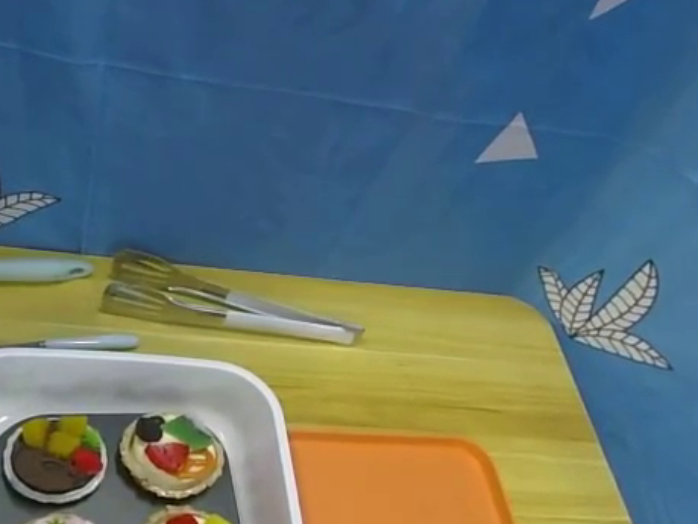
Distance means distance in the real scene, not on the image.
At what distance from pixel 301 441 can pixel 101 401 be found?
175 millimetres

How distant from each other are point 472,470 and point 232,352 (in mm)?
232

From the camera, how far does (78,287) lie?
637 millimetres

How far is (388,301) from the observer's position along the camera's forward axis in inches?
29.69

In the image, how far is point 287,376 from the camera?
665 mm

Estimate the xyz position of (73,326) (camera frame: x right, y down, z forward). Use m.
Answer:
(-0.235, 0.060, 0.606)

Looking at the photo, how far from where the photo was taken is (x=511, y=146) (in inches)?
25.91

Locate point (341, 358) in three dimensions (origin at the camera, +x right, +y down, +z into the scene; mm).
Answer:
(-6, 99, 696)

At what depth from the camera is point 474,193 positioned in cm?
70.9

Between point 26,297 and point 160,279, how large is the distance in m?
0.125

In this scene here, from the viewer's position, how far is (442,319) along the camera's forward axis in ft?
2.519

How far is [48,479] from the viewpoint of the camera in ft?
1.482

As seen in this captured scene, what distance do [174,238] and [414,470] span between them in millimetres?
313

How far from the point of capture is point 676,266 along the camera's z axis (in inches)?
28.32

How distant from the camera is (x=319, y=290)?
0.729 meters

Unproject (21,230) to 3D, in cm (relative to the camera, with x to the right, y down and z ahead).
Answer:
(-29.4, -3.6, 63.5)
